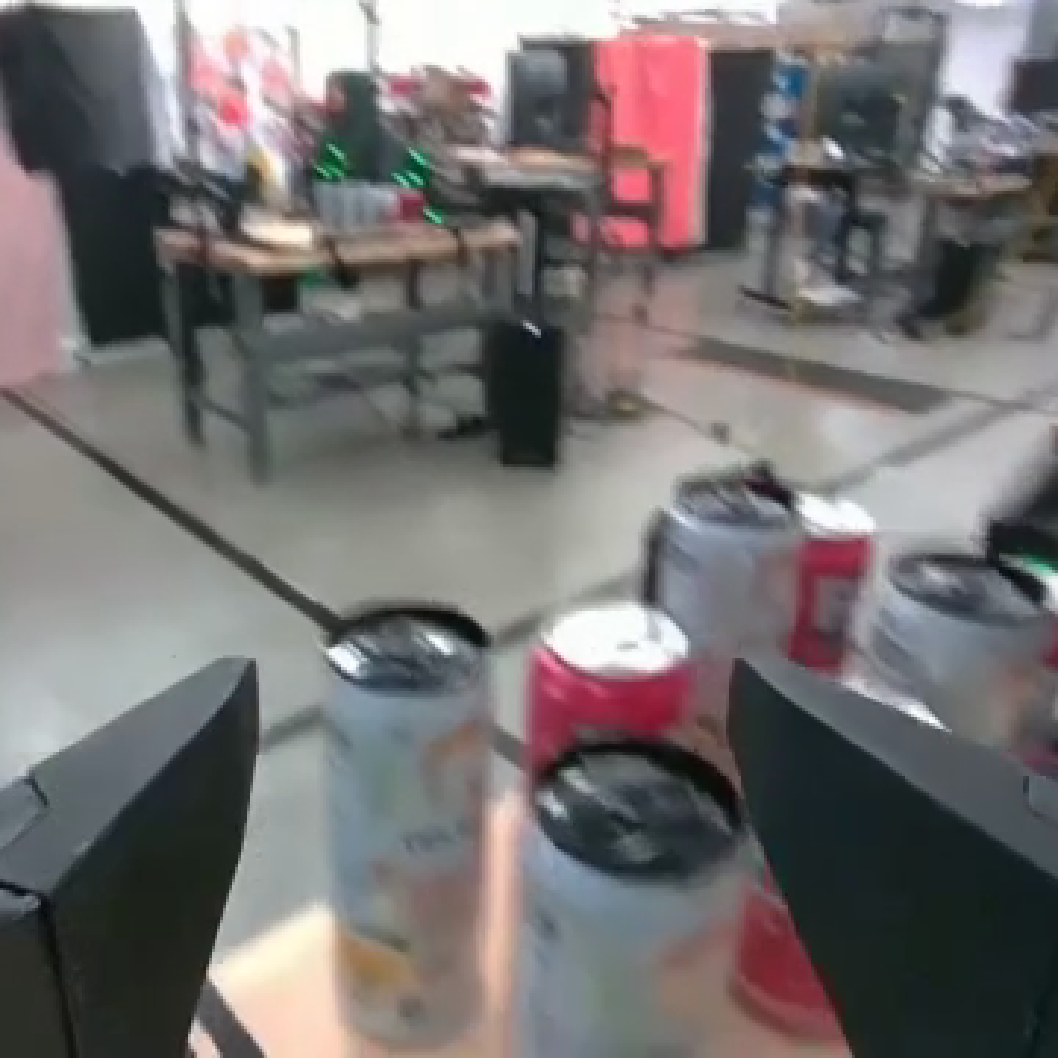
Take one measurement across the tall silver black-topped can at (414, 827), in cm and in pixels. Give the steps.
Actual size ≈ 5.0 cm
Endpoints: (330, 827), (483, 827)
Size in pixels = 483 − 330 = 153 px
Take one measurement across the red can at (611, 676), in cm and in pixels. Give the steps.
Actual size ≈ 6.3 cm
Endpoints: (530, 700), (688, 654)
Size in pixels = √((688 − 530)² + (700 − 654)²) = 165 px
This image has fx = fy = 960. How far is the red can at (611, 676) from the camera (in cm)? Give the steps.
Distance = focal length × actual size ÷ size in pixels = 960 × 6.3 ÷ 165 = 36.7 cm
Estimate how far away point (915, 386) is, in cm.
458.0
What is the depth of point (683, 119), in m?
5.354
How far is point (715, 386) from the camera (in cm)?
466.4
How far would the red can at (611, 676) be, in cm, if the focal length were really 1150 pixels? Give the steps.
Distance = focal length × actual size ÷ size in pixels = 1150 × 6.3 ÷ 165 = 43.9 cm
